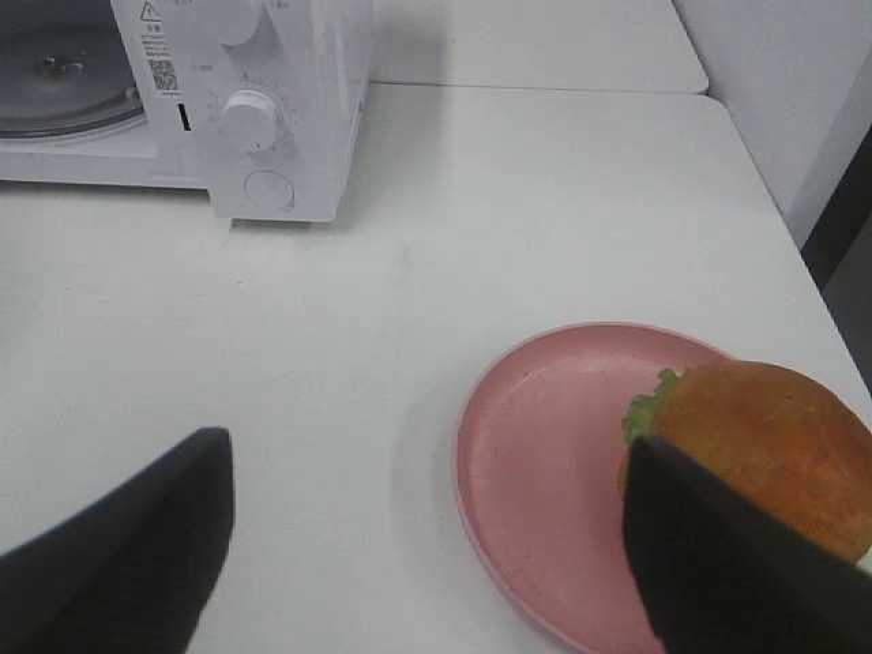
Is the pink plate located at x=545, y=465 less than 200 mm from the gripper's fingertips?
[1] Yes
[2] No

2

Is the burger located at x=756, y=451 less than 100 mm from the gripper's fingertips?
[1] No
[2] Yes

1

